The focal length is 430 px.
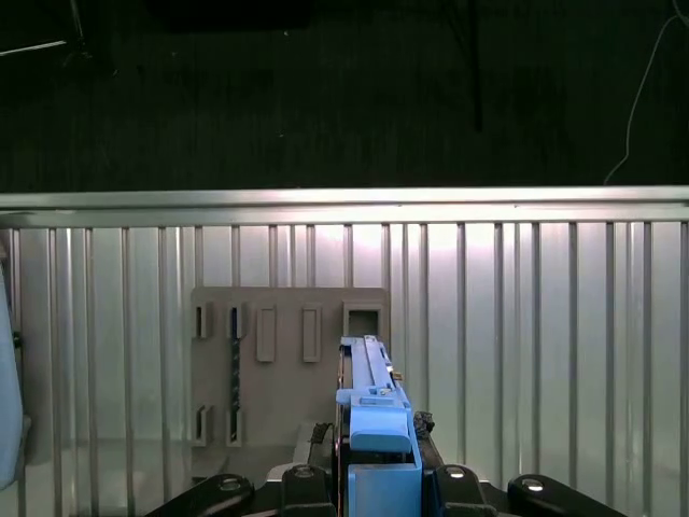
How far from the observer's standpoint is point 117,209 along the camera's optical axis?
17.76 inches

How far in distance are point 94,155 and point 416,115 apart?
97.9cm

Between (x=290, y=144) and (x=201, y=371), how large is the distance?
37.61 inches

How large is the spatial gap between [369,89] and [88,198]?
998 mm

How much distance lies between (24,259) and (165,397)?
21.3 cm

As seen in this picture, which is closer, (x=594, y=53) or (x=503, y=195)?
(x=503, y=195)

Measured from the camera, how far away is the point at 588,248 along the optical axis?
0.449 meters

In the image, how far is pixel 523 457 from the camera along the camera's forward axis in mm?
455

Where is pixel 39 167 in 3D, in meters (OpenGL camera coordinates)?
(-0.927, 0.291, -1.279)

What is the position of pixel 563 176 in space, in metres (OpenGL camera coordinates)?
(0.659, 0.262, -1.273)

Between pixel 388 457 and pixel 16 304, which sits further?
pixel 16 304

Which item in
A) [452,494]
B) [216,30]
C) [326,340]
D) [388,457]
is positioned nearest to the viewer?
[452,494]

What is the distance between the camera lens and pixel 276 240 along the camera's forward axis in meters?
0.451

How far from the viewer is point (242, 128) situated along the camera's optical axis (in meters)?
1.277

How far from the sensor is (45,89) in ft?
4.162

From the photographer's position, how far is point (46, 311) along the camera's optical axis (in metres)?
0.453

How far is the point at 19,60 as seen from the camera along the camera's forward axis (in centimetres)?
122.7
